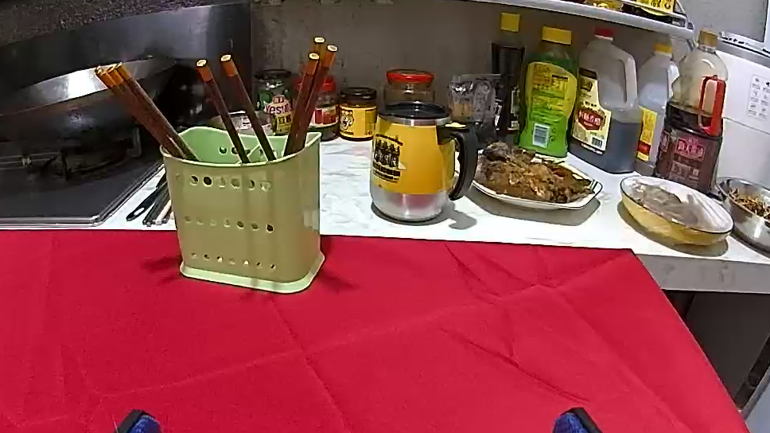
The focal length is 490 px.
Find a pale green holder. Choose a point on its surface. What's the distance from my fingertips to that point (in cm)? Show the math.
Where the fingertips would meet: pixel (357, 414), depth ≈ 12.9 cm
Pale green holder: pixel (249, 228), depth ≈ 43.2 cm
Ahead = object depth - fingertip depth = 43.2 - 12.9 = 30.3 cm
Right of the fingertips ≈ -9.4 cm
Down from the fingertips ≈ -8.2 cm
Straight-line distance = √(ahead² + right² + down²) = √(30.3² + (-9.4)² + (-8.2)²) = 32.8 cm
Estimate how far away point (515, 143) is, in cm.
85.6
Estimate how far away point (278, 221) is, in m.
0.42
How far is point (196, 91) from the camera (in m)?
0.88
